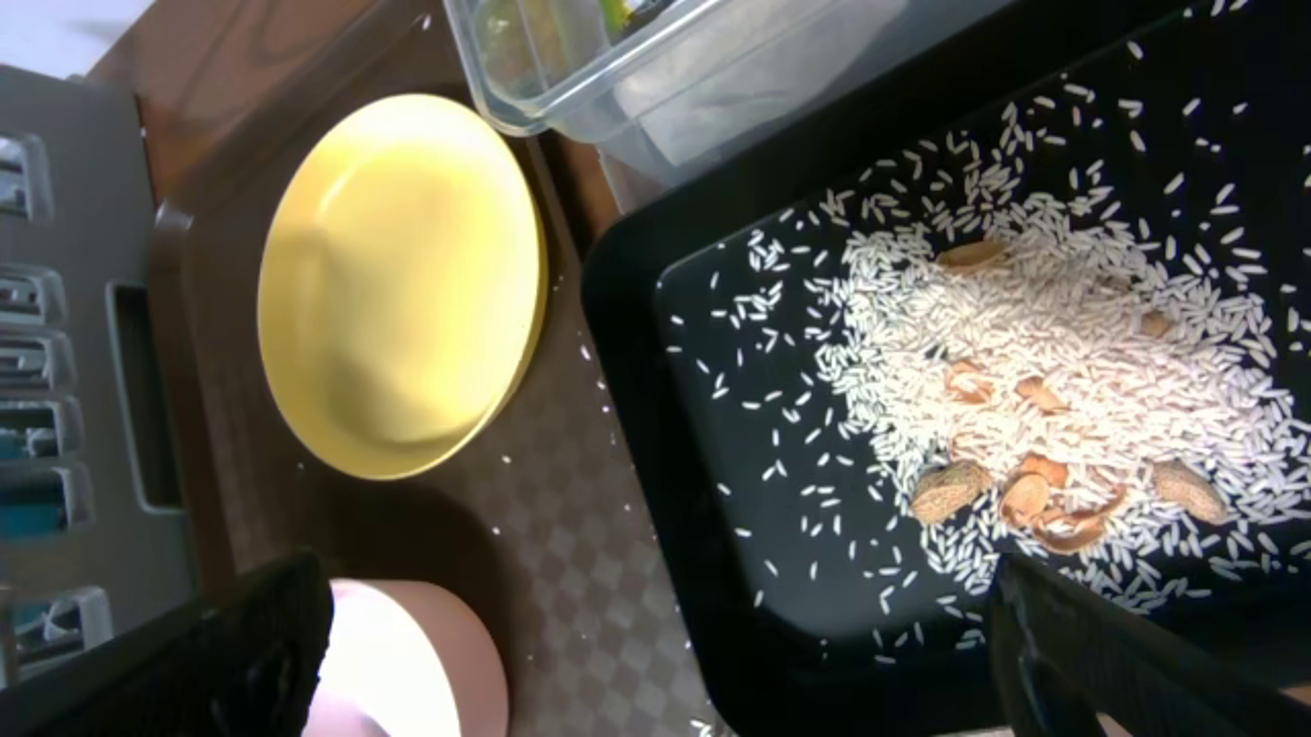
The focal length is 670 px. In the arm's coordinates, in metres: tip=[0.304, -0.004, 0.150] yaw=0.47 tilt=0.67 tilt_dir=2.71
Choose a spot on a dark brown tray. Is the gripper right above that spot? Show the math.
Dark brown tray: pixel (521, 531)
Going straight down, the gripper lands at: (849, 497)
Offset right in the image ≈ -0.143 m
Offset up in the image ≈ -0.023 m
Image right, in the arm's axes = (cos(yaw), sin(yaw)) = (cos(0.47), sin(0.47)) = (0.892, 0.453)
Image up, in the arm's axes = (-sin(yaw), cos(yaw)) = (-0.453, 0.892)
Move = offset right × image right + offset up × image up = -0.143 × (0.892, 0.453) + (-0.023) × (-0.453, 0.892) = (-0.117, -0.085) m
Target = tip + move = (0.304, -0.004) + (-0.117, -0.085) = (0.187, -0.089) m
Distance to move = √((-0.117)² + (-0.085)²) = 0.145 m
Lined up (within 0.02 m)? 0.145 ≥ 0.02, so no
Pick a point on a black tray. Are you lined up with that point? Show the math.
Black tray: pixel (799, 682)
Going straight down, the gripper lands at: (849, 497)
Offset right in the image ≈ -0.018 m
Offset up in the image ≈ -0.067 m
Image right, in the arm's axes = (cos(yaw), sin(yaw)) = (cos(0.47), sin(0.47)) = (0.892, 0.453)
Image up, in the arm's axes = (-sin(yaw), cos(yaw)) = (-0.453, 0.892)
Move = offset right × image right + offset up × image up = -0.018 × (0.892, 0.453) + (-0.067) × (-0.453, 0.892) = (0.014, -0.068) m
Target = tip + move = (0.304, -0.004) + (0.014, -0.068) = (0.318, -0.072) m
Distance to move = √(0.014² + (-0.068)²) = 0.069 m
Lined up (within 0.02 m)? 0.069 ≥ 0.02, so no
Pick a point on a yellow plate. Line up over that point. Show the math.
Yellow plate: pixel (402, 269)
Going straight down, the gripper lands at: (849, 497)
Offset right in the image ≈ -0.214 m
Offset up in the image ≈ 0.102 m
Image right, in the arm's axes = (cos(yaw), sin(yaw)) = (cos(0.47), sin(0.47)) = (0.892, 0.453)
Image up, in the arm's axes = (-sin(yaw), cos(yaw)) = (-0.453, 0.892)
Move = offset right × image right + offset up × image up = -0.214 × (0.892, 0.453) + 0.102 × (-0.453, 0.892) = (-0.237, -0.006) m
Target = tip + move = (0.304, -0.004) + (-0.237, -0.006) = (0.067, -0.010) m
Distance to move = √((-0.237)² + (-0.006)²) = 0.237 m
Lined up before moving (within 0.02 m)? 0.237 ≥ 0.02, so no
